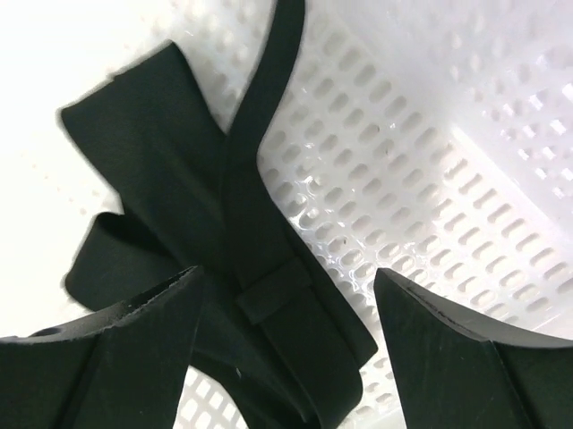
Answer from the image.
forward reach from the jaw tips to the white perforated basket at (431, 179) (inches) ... 1.2
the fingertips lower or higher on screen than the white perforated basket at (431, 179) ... lower
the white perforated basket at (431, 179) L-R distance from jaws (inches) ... 2.5 right
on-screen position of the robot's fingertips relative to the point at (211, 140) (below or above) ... below
